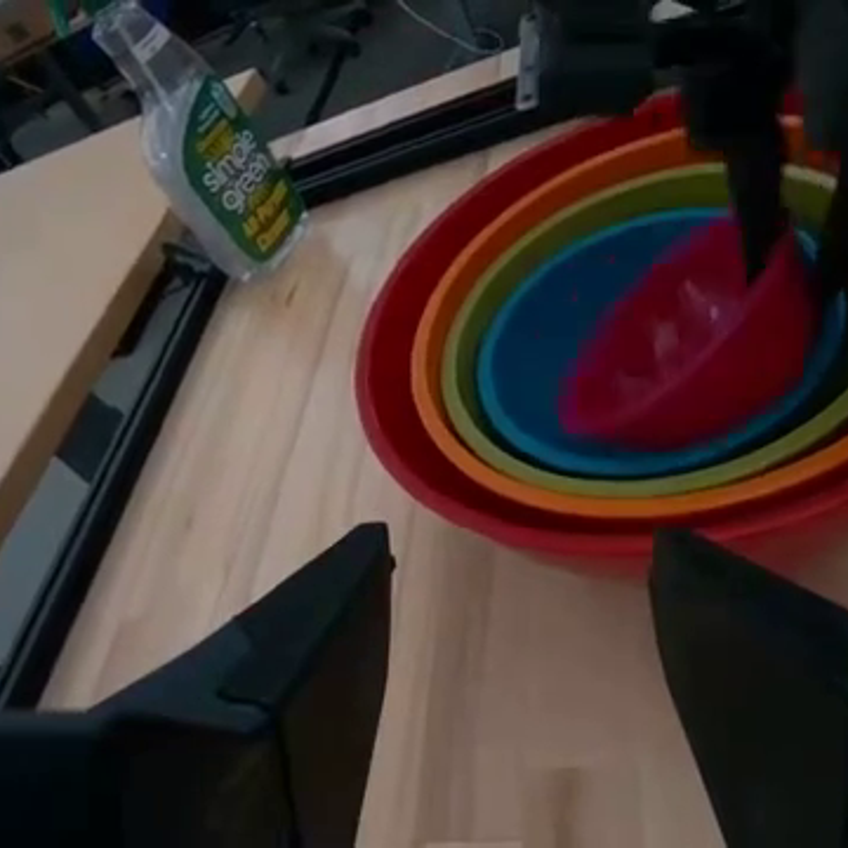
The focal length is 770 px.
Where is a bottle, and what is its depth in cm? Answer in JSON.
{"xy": [224, 184], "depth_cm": 60.9}
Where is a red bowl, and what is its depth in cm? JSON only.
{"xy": [597, 545], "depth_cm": 23.3}
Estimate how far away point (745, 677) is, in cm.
7.9
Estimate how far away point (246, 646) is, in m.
0.068
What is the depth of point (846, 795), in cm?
6.3
